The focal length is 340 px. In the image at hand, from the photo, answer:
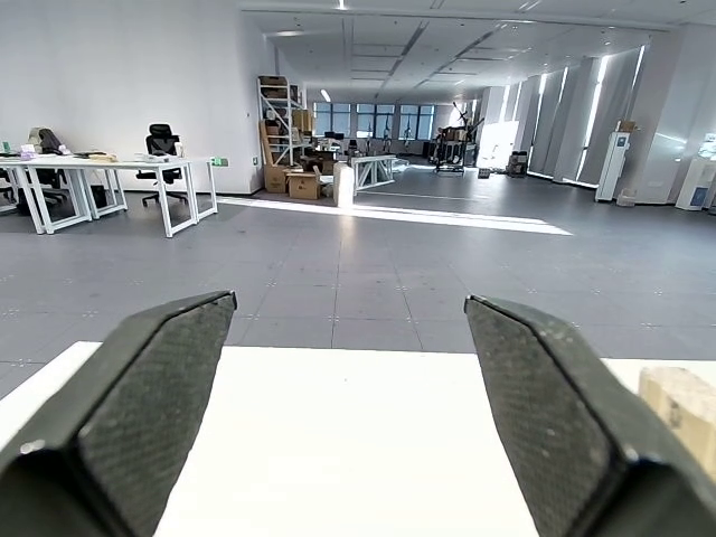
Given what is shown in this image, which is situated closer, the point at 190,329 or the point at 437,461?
the point at 190,329

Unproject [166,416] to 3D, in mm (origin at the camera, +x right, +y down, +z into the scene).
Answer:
(-38, 25, 66)

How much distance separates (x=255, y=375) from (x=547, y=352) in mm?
449

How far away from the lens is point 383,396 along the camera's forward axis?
43.5 centimetres

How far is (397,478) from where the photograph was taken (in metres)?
0.333

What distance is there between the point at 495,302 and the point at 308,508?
303 millimetres

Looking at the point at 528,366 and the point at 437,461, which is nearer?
the point at 528,366

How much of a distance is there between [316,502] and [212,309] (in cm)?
29.4

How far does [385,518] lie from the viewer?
29.9cm

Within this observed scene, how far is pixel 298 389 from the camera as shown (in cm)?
44.0

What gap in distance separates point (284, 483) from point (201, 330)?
11.94 inches

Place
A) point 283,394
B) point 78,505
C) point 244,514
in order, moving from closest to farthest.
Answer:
1. point 78,505
2. point 244,514
3. point 283,394

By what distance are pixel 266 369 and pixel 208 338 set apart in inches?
16.21

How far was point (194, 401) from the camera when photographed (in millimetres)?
77

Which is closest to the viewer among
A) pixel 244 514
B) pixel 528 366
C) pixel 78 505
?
pixel 78 505

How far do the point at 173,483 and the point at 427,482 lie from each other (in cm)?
32.0

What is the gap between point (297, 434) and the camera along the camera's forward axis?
1.234 ft

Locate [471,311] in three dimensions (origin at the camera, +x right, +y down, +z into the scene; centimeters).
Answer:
(3.2, 0.7, 9.6)

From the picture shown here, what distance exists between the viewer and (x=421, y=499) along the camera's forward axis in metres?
0.315

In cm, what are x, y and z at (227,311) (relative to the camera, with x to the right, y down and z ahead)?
(-3.7, 0.7, 9.5)

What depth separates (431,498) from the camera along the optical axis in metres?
0.316

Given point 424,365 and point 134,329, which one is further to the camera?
point 424,365

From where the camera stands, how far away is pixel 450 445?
371 mm
